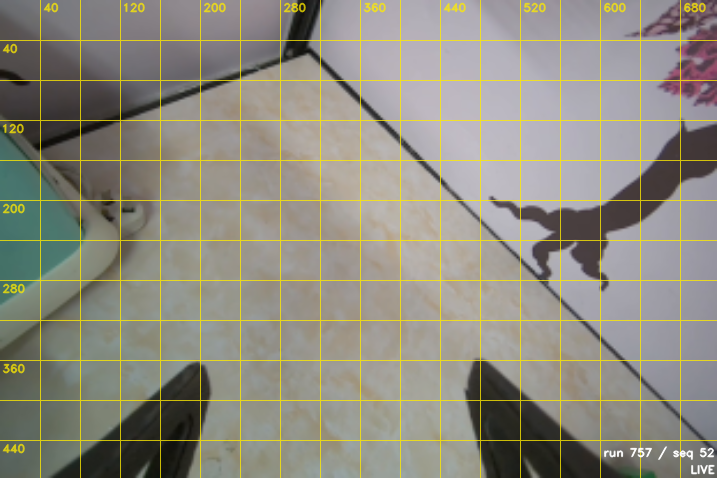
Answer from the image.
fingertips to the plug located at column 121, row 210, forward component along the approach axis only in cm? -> Around 15.4 cm
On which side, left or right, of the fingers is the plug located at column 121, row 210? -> Left
